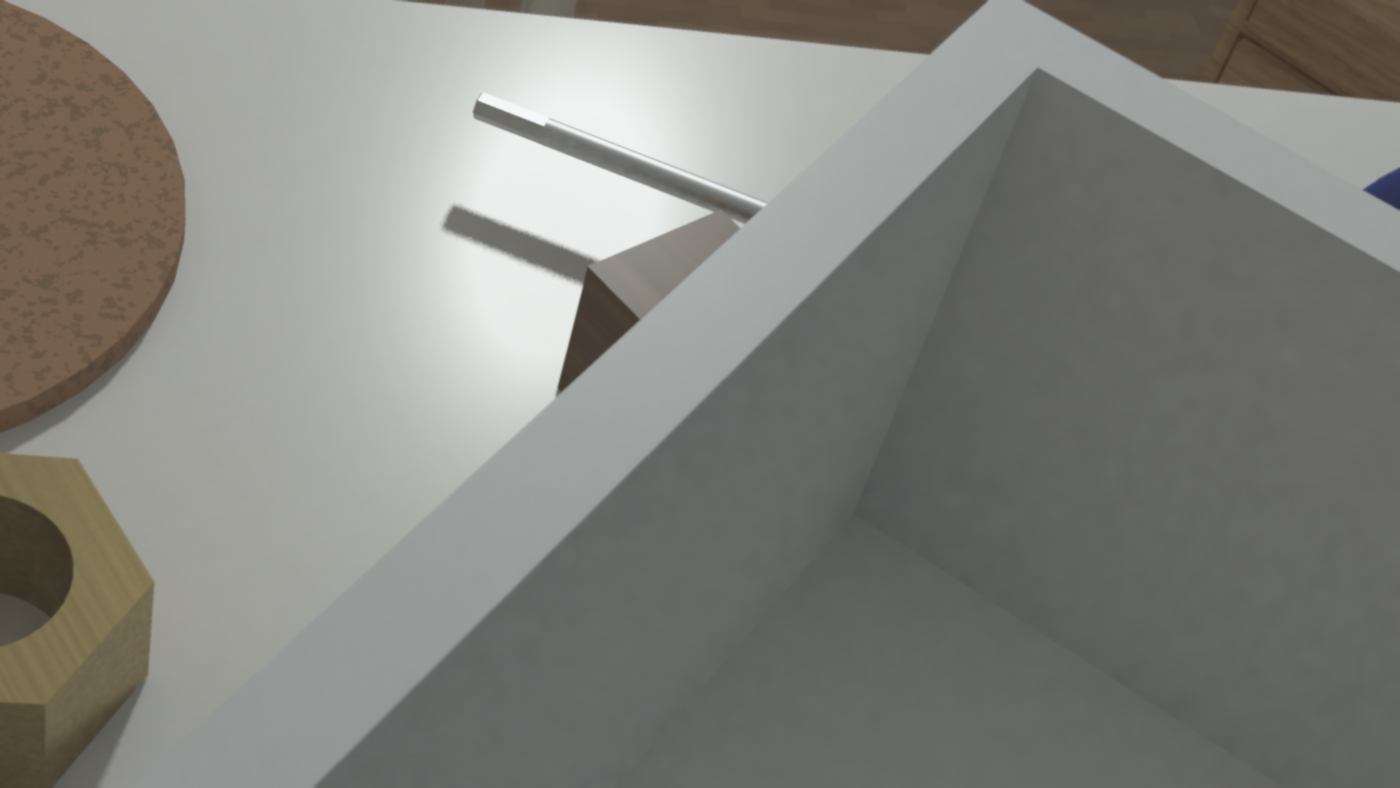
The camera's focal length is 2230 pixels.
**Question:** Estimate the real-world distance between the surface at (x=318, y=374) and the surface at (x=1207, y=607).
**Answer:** The distance is about 11.2cm.

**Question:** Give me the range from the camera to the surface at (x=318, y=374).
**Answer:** Roughly 28.0cm from the viewpoint.

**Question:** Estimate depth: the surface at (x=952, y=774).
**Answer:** 25.6cm or so.

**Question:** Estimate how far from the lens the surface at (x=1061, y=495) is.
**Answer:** Somewhere near 25.9cm.

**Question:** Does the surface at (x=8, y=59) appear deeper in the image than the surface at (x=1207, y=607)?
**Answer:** Yes.

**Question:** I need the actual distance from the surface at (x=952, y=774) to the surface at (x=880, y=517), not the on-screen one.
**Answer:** About 3.6cm, straight-line.

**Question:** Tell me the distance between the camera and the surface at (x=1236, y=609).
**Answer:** That's 25.4cm.

